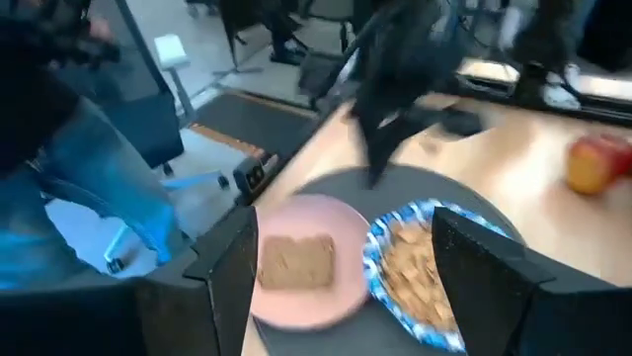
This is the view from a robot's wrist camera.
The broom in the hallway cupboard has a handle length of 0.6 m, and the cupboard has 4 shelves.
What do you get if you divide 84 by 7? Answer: Dividing 84 by 7 gives 12.
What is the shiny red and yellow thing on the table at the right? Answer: an apple
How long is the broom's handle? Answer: 0.6 m
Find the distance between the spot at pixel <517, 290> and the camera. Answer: 6.3 centimeters
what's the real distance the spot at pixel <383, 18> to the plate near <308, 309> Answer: 32.5 centimeters
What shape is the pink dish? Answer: The pink dish is round.
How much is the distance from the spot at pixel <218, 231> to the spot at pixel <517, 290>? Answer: 7.1 centimeters
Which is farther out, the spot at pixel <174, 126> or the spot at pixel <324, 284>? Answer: The spot at pixel <174, 126>
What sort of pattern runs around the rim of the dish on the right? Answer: It has a mottled blue and white pattern.
